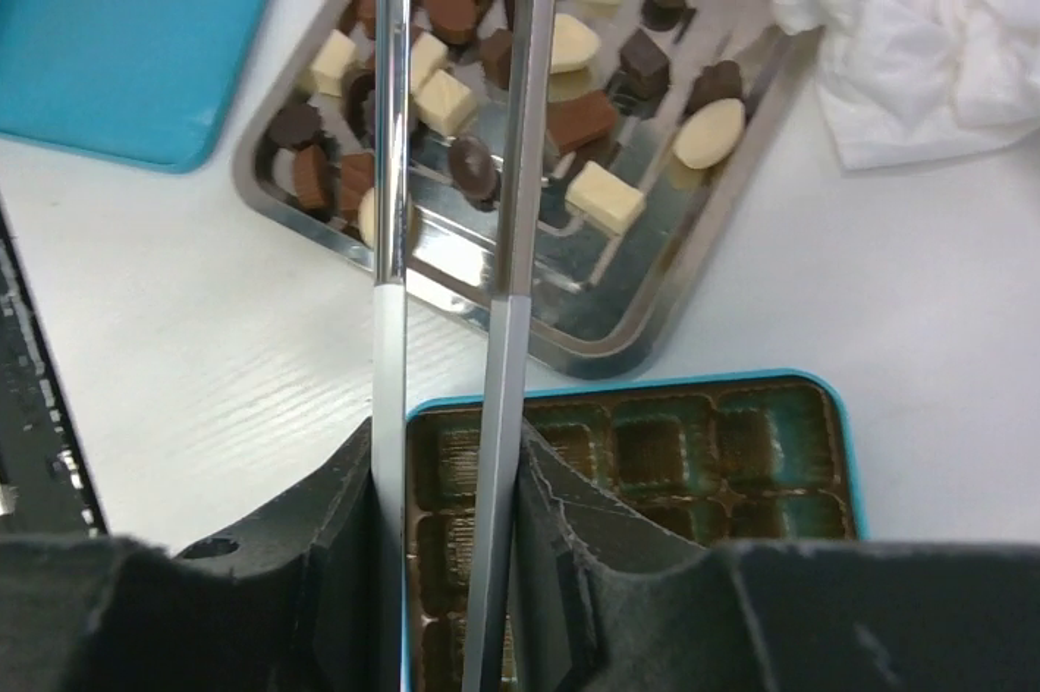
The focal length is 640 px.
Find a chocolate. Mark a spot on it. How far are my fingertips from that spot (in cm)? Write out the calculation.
Where the fingertips would meet: at (443, 425), depth ~ 15.0 cm
Chocolate: at (646, 62), depth ~ 32.2 cm
Forward = object depth - fingertip depth = 32.2 - 15.0 = 17.2 cm
Right of the fingertips ~ 10.2 cm
Down from the fingertips ~ -16.6 cm
Straight-line distance = sqrt(forward**2 + right**2 + down**2) = sqrt(17.2**2 + 10.2**2 + (-16.6)**2) = 26.0 cm
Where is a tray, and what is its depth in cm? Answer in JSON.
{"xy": [615, 282], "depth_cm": 32.4}
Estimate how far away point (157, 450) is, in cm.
34.8
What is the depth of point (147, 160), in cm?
38.1
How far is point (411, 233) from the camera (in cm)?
34.6
